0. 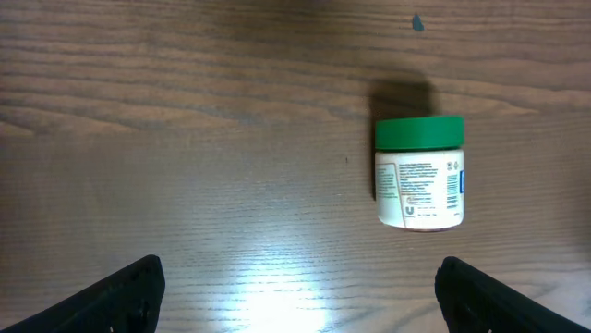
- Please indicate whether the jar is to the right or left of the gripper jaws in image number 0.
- Right.
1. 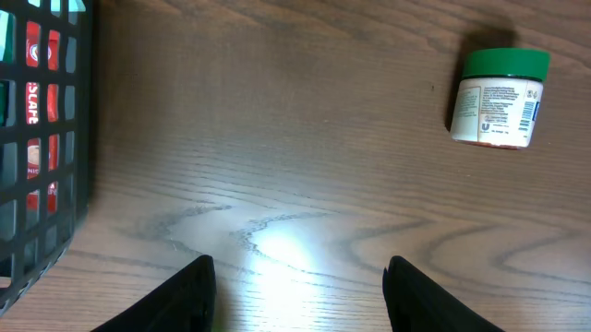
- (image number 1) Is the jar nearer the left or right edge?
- Right.
